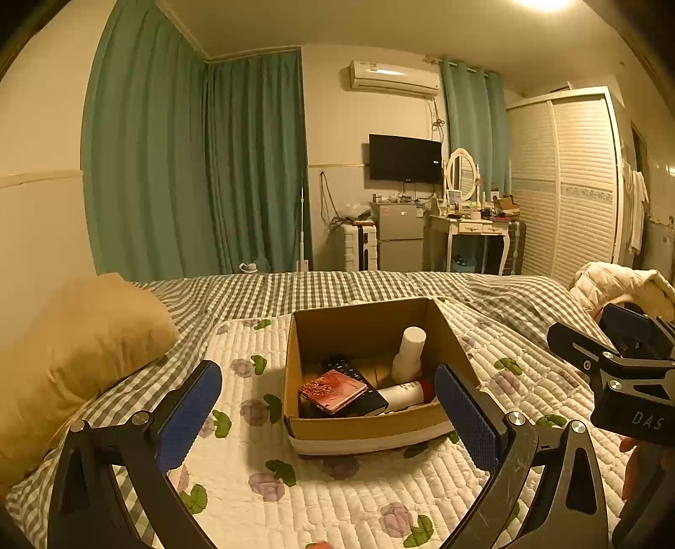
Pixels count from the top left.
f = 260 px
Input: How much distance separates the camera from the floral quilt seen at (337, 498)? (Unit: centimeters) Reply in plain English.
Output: The estimated depth of the floral quilt seen at (337, 498) from the camera is 22 centimetres.
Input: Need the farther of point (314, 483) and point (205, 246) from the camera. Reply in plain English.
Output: Depth comparison of point (314, 483) and point (205, 246): the farther is point (205, 246).
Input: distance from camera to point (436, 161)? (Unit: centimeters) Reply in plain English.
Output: The estimated depth of point (436, 161) from the camera is 214 centimetres.
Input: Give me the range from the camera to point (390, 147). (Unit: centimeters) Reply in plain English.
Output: The picture puts point (390, 147) at a depth of 207 centimetres.
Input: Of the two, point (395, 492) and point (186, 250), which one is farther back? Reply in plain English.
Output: Ranking point (395, 492) and point (186, 250) by depth, the farther comes out as point (186, 250).
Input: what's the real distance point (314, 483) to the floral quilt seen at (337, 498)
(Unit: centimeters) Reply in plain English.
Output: The floral quilt seen at (337, 498) lies at a distance from point (314, 483) of about 3 centimetres.
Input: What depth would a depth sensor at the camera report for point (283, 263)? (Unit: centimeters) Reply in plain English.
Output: Point (283, 263) has a depth from the camera of 249 centimetres.
